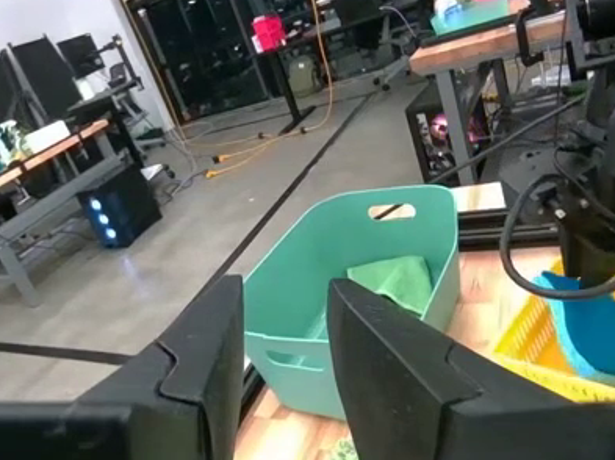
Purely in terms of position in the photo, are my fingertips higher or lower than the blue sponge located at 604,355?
Higher.
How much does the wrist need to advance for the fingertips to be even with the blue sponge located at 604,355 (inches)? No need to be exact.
10 inches.
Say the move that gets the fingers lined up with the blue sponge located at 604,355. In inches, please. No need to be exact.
Right by 11 inches / down by 7 inches.
